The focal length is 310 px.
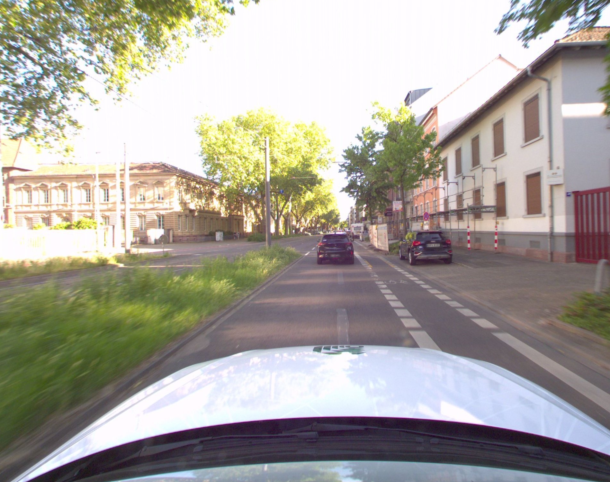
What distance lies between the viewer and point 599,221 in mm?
10606

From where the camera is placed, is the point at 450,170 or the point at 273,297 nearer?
the point at 273,297

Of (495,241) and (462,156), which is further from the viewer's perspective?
(462,156)

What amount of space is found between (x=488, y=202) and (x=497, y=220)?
155 cm

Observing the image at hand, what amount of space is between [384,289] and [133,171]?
162ft

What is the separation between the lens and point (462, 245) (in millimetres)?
20624

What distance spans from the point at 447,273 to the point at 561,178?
5882 mm

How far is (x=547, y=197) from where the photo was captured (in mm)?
11748

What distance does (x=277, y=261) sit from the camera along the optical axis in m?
12.4

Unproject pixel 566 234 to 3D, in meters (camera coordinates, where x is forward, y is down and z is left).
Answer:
(10.76, -0.24, -9.77)

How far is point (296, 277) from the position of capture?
1041cm

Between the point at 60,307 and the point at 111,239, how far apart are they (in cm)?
3493

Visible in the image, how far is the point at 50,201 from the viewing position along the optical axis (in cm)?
4934

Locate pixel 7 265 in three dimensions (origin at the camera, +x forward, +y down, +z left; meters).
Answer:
(12.88, 0.87, 11.06)

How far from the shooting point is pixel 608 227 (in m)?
9.34

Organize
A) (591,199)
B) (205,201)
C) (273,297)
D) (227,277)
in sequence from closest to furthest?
1. (273,297)
2. (227,277)
3. (591,199)
4. (205,201)

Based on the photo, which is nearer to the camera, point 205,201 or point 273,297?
point 273,297

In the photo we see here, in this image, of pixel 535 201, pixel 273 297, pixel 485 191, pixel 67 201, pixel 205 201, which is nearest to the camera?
pixel 273 297

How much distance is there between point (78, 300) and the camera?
5.46 meters

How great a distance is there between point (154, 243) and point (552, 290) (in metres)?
43.8

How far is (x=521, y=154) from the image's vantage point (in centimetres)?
1337

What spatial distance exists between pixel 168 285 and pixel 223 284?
1.34 meters

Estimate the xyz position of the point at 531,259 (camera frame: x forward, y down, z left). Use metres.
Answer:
(12.44, 0.77, -9.67)
